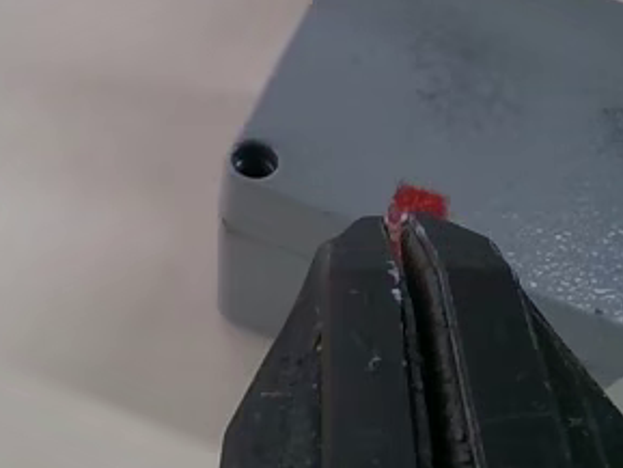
The point at (460, 242) is how far from the camera? Tell me briefly. Answer: 8.7 centimetres or so.
The point at (130, 318) is how far from the camera? Tell me briefly. Answer: 16.5 centimetres or so.
The point at (298, 177) is how far from the camera? Tell me briefly. Answer: 13.3 centimetres or so.
The point at (371, 193) is how far from the camera? Tell me briefly. Answer: 13.2 centimetres or so.
